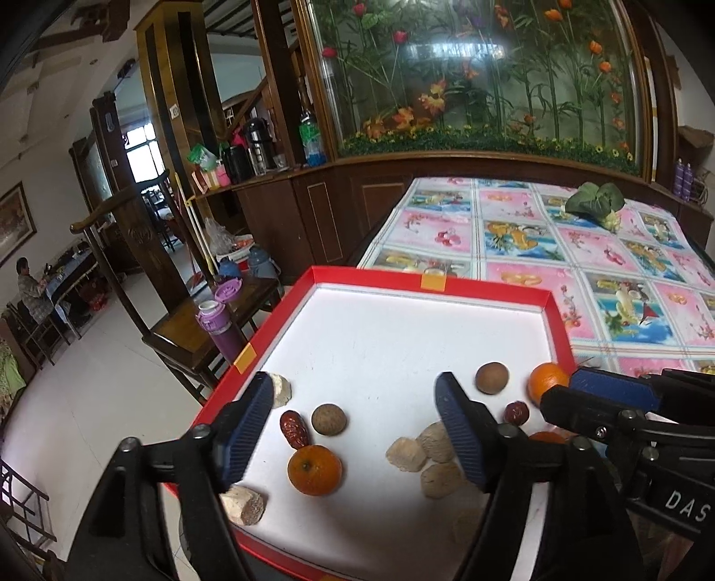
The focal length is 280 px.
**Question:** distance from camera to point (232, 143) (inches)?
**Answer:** Around 61 in.

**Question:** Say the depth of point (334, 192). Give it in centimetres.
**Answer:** 143 cm.

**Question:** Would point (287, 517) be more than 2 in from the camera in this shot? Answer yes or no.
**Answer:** yes

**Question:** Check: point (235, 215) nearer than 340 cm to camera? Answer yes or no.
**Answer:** yes

